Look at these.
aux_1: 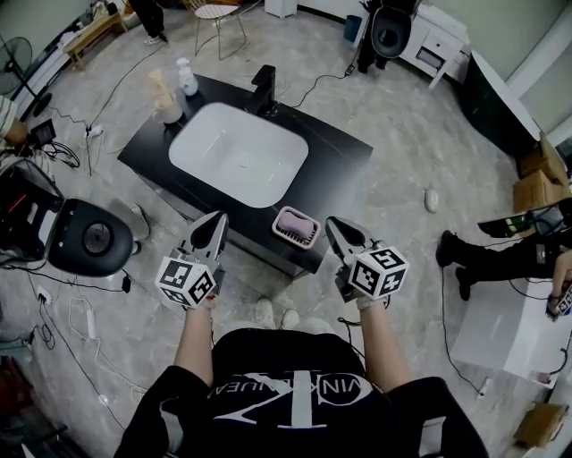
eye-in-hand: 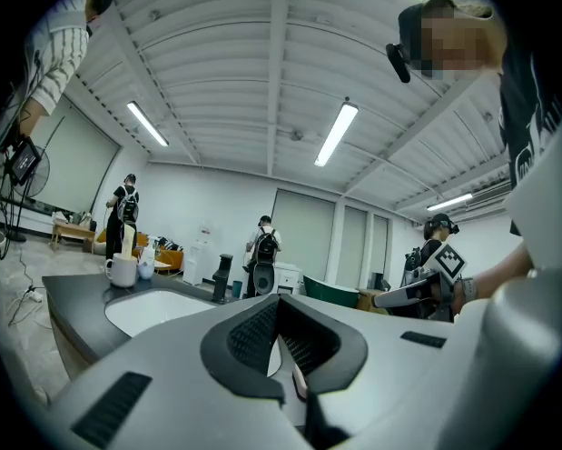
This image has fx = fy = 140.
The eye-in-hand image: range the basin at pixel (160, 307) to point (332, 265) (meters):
3.45
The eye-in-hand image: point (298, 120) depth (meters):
1.86
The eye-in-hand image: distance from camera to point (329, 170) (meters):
2.93
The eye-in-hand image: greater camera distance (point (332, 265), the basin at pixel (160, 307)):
point (332, 265)
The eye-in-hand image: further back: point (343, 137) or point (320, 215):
point (320, 215)
